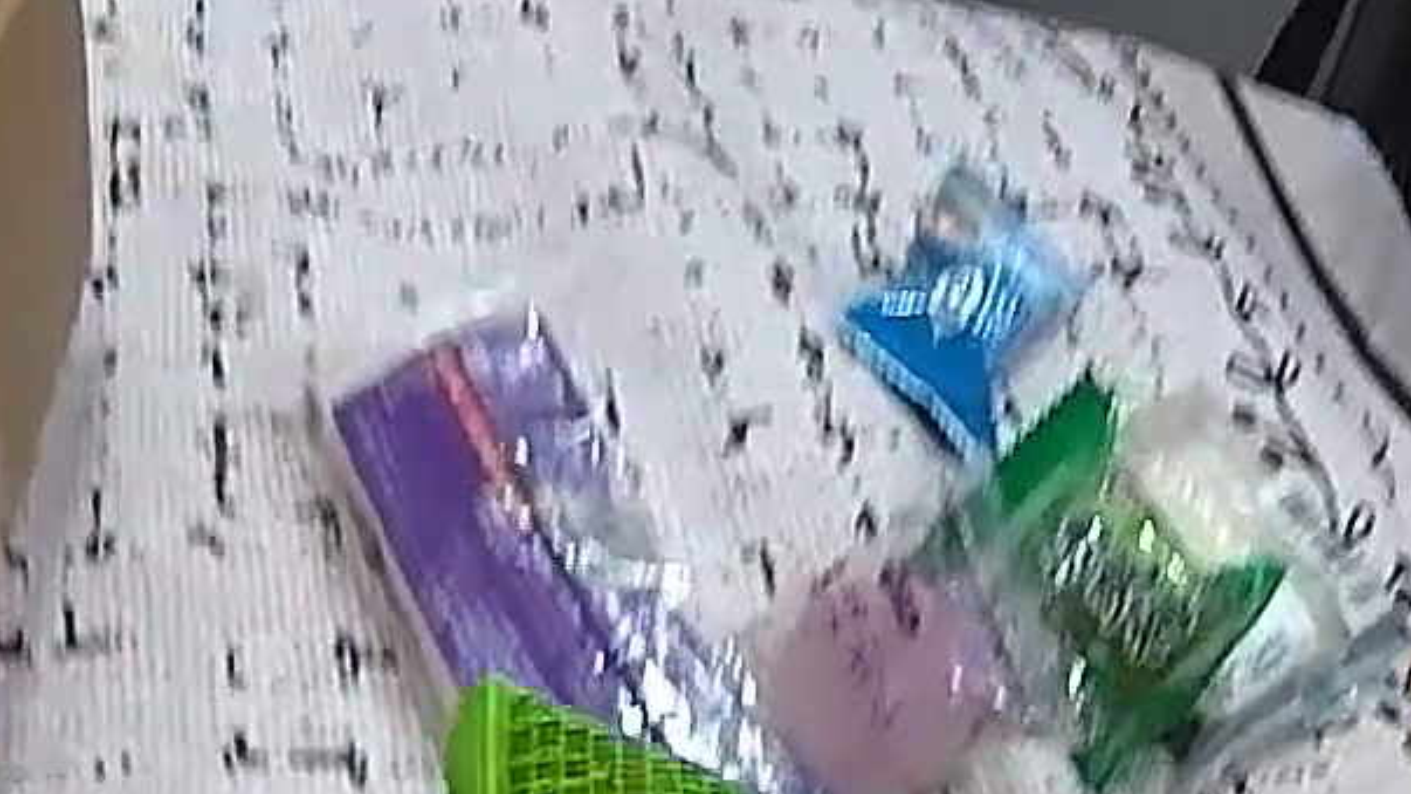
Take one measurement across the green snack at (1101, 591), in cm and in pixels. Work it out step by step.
Physical size ≈ 5.6 cm
Edge pixels: (989, 479), (1206, 696)
Size in pixels = √((1206 - 989)² + (696 - 479)²) = 307 px
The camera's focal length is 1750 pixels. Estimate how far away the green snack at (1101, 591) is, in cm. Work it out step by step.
Distance = focal length · physical size / size in pixels = 1750 · 5.6 / 307 = 31.9 cm
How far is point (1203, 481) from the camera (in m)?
0.349
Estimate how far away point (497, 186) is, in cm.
37.4
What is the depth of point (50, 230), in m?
0.254
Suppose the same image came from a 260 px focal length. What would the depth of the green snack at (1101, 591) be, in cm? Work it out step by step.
Distance = focal length · physical size / size in pixels = 260 · 5.6 / 307 = 4.7 cm
